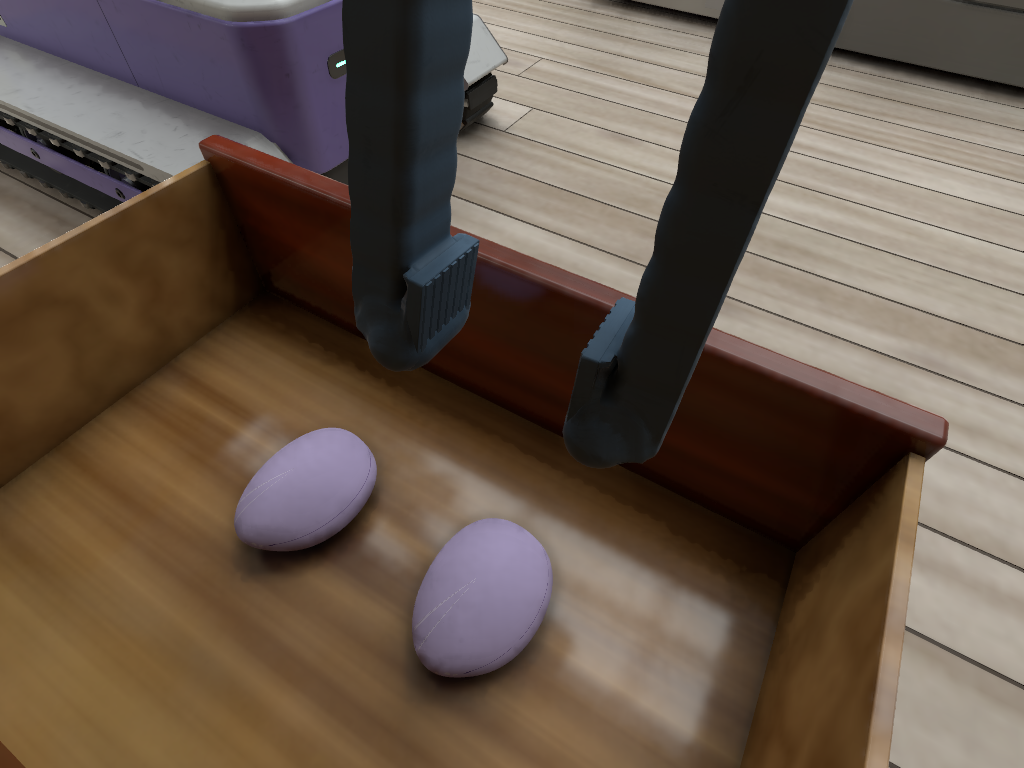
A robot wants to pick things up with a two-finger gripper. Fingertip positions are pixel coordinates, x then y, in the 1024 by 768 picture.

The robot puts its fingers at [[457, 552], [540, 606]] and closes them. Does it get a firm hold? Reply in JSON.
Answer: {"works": false, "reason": "too_narrow"}

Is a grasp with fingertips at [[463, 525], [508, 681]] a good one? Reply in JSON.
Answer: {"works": true}

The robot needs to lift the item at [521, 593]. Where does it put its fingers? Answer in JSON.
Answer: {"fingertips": [[418, 561], [551, 649]]}

